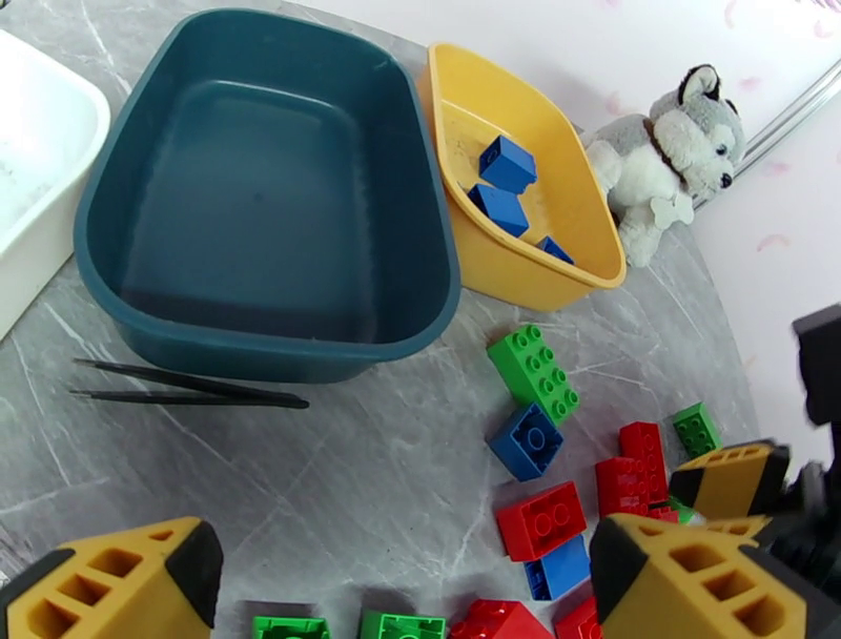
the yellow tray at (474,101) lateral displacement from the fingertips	right 6.3 centimeters
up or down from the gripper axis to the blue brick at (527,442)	down
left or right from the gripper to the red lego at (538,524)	right
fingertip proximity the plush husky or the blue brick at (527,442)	the blue brick
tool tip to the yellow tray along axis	38.7 centimeters
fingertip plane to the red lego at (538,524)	8.6 centimeters
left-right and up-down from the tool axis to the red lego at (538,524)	right 6.9 centimeters; down 11.1 centimeters
